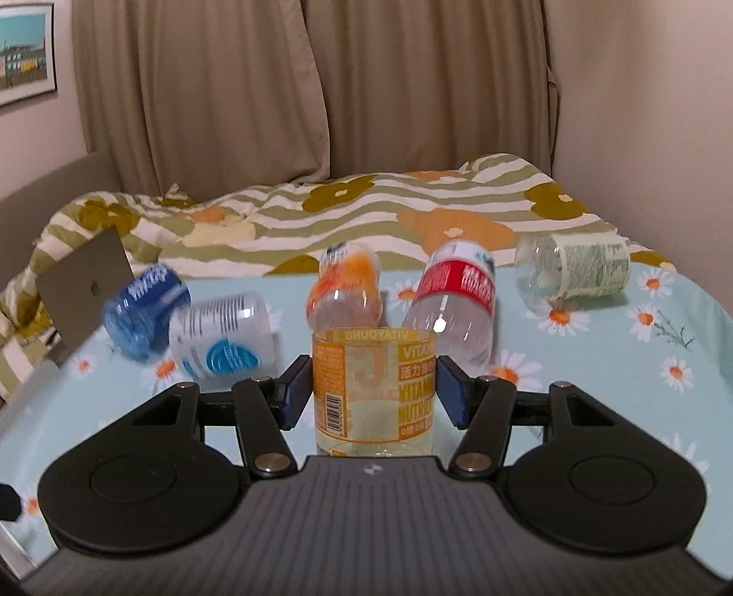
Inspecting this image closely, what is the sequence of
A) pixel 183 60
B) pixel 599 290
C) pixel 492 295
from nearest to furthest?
1. pixel 492 295
2. pixel 599 290
3. pixel 183 60

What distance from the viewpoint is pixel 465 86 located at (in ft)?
4.093

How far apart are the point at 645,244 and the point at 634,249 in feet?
1.106

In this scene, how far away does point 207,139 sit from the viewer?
1327mm

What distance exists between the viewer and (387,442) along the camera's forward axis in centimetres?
11.1

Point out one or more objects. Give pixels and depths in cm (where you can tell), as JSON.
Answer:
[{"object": "clear jar", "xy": [572, 271]}, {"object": "cup", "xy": [373, 389], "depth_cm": 11.2}]

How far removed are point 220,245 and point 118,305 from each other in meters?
0.685

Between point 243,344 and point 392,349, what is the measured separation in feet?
0.503

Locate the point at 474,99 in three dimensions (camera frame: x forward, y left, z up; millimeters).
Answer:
(1276, -445, 784)

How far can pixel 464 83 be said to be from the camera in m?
1.237

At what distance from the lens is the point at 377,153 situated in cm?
139.9

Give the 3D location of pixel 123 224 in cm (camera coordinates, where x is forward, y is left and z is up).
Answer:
(89.2, 80.7, 18.6)

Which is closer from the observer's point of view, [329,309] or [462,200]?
[329,309]

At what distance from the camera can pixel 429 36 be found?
1090mm

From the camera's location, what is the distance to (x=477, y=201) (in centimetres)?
99.0

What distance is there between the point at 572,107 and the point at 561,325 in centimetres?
117.6

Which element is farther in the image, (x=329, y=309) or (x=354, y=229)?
(x=354, y=229)

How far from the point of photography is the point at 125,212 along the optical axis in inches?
40.85
